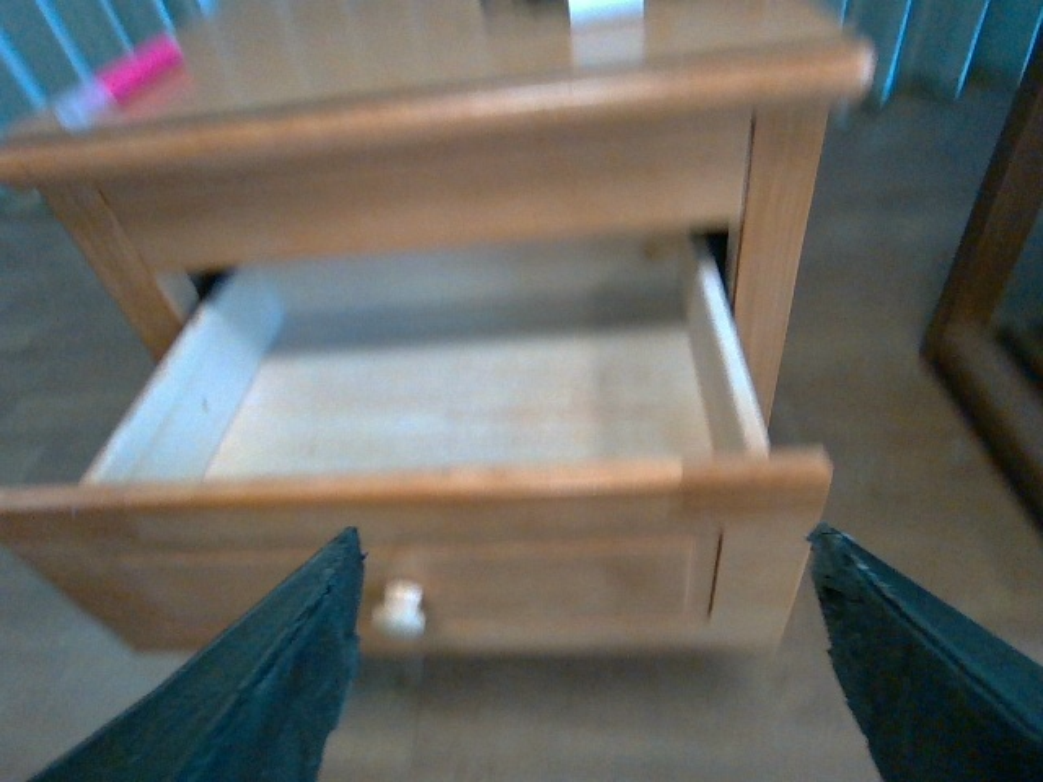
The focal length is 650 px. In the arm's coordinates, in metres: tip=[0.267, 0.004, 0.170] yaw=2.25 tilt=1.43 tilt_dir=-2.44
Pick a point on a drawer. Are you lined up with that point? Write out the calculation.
Drawer: pixel (409, 484)
Spot straight below the gripper: below the picture
Gap right in the picture ≈ -0.067 m
Gap up in the picture ≈ 0.113 m
Picture right, in the arm's axes = (cos(yaw), sin(yaw)) = (cos(2.25), sin(2.25)) = (-0.628, 0.778)
Picture up, in the arm's axes = (-sin(yaw), cos(yaw)) = (-0.778, -0.628)
Move = gap right × picture right + gap up × picture up = -0.067 × (-0.628, 0.778) + 0.113 × (-0.778, -0.628) = (-0.046, -0.123) m
New position = tip + move = (0.267, 0.004) + (-0.046, -0.123) = (0.221, -0.119) m
Length of the move = √((-0.046)² + (-0.123)²) = 0.131 m
Lined up (within 0.02 m)? 0.131 ≥ 0.02, so no
